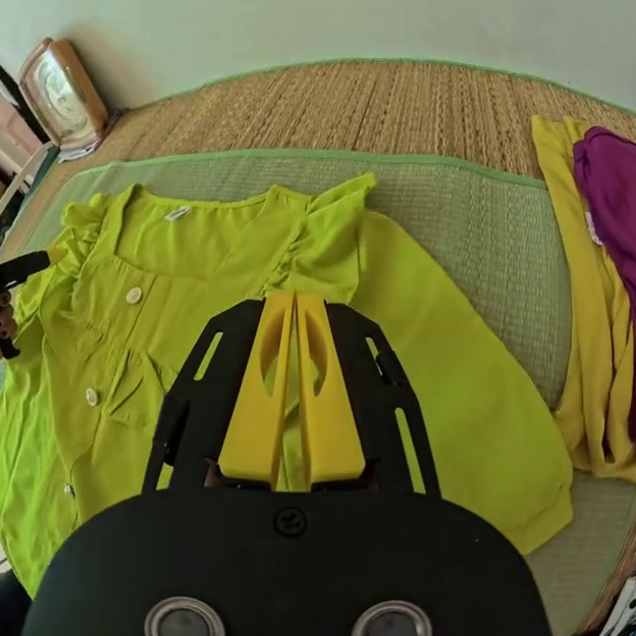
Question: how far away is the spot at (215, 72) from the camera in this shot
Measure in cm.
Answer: 44.8

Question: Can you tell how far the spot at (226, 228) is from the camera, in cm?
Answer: 29.7

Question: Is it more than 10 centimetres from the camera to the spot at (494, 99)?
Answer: Yes

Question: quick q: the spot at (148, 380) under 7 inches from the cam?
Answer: No

